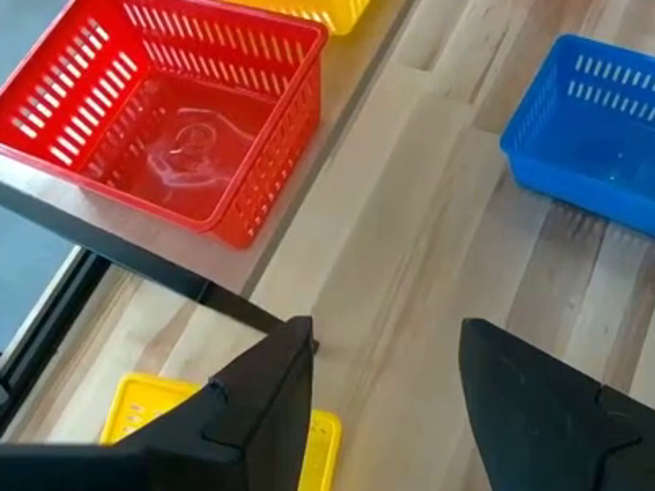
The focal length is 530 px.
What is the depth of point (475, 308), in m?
0.385
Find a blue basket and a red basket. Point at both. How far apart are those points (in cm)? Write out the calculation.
Blue basket: pixel (639, 139), depth: about 41.2 cm
Red basket: pixel (155, 103), depth: about 31.6 cm
Offset in the image plane: about 34.6 cm
Depth offset = 41.2 - 31.6 = 9.6 cm
Total distance = sqrt(offset in the image plane^2 + depth offset^2) = sqrt(34.6^2 + 9.6^2) = 35.9 cm
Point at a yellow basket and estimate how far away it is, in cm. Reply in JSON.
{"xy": [151, 394], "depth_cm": 36.0}
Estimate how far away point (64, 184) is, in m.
0.277
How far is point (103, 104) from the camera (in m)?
0.309
